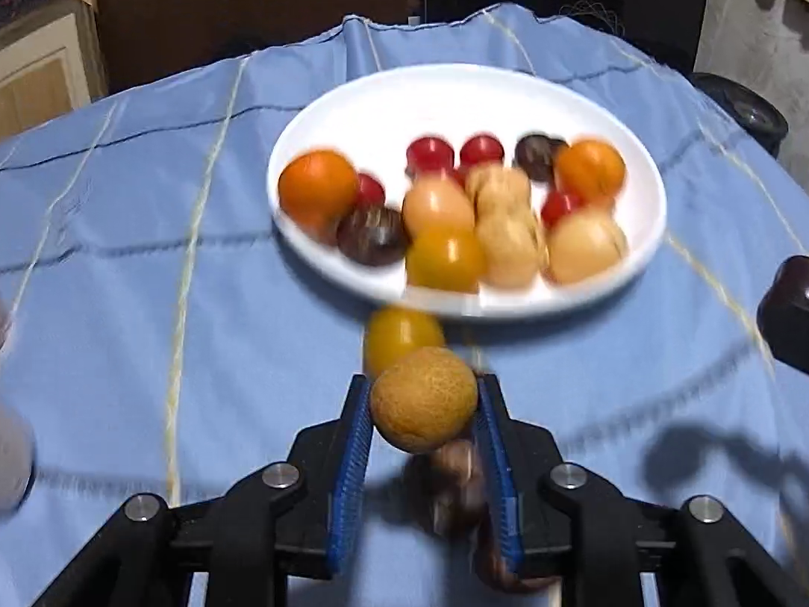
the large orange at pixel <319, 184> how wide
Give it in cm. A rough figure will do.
~4 centimetres
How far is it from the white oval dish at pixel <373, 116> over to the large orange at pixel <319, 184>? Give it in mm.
~140 millimetres
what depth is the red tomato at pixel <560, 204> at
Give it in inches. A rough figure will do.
~10 inches
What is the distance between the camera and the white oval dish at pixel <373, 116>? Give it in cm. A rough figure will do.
~34 centimetres
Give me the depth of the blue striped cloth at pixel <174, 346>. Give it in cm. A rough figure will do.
~23 centimetres
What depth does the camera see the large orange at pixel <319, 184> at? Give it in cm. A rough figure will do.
~23 centimetres
